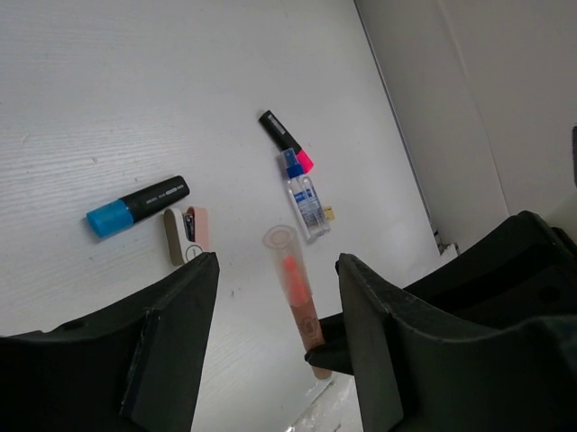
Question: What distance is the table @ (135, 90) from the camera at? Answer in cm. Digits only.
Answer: 37.1

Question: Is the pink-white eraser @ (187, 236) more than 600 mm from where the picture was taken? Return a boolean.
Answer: False

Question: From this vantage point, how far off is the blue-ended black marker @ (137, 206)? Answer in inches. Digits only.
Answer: 13.1

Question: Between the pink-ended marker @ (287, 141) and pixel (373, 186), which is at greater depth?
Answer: pixel (373, 186)

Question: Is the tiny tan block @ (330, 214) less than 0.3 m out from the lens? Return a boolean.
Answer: False

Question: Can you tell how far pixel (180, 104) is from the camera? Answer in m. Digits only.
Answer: 0.407

